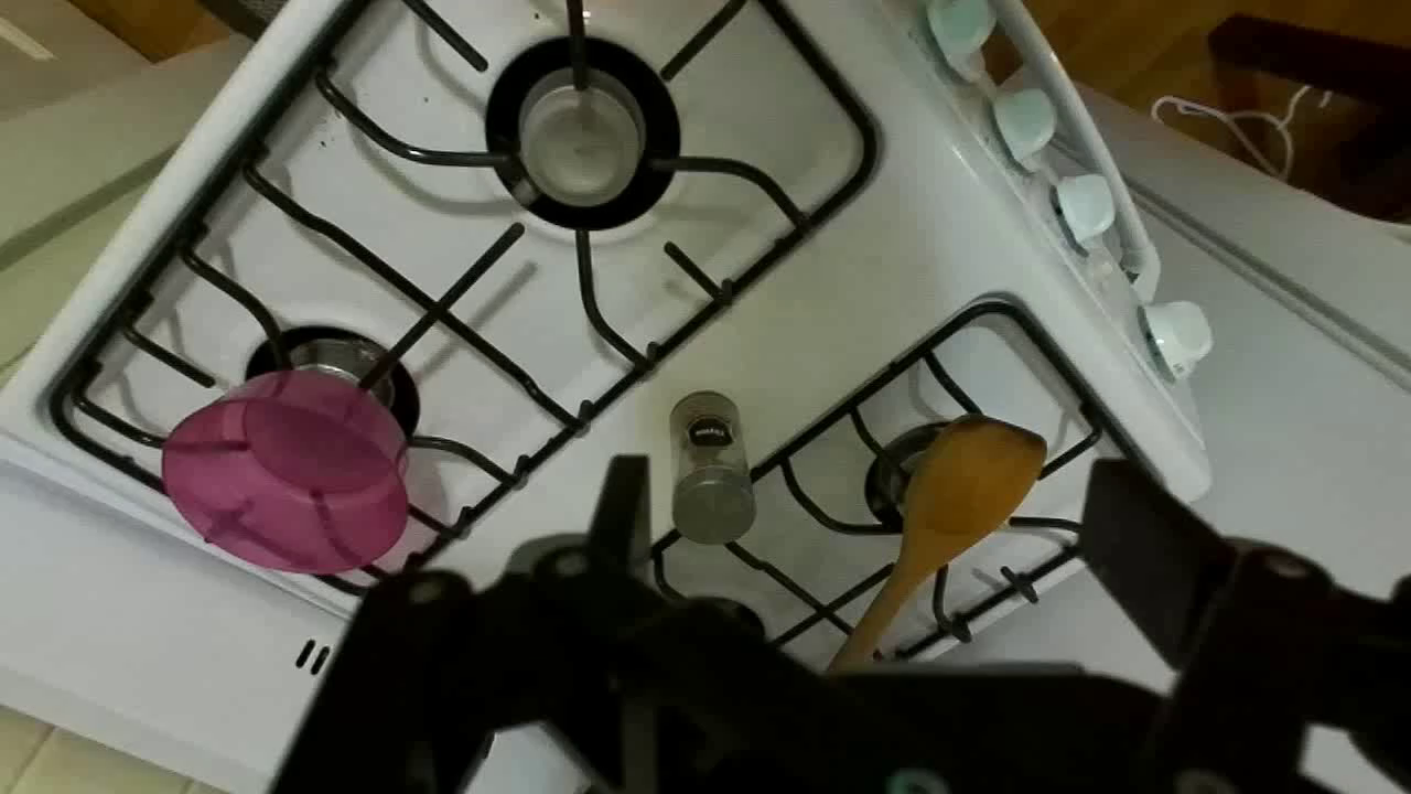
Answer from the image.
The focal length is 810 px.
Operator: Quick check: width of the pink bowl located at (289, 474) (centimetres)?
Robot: ~12.0 cm
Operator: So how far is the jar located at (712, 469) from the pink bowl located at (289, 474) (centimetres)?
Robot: ~22.7 cm
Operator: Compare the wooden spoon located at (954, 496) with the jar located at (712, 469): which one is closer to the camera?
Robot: the jar
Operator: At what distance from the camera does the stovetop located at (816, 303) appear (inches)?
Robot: ~18.0 in
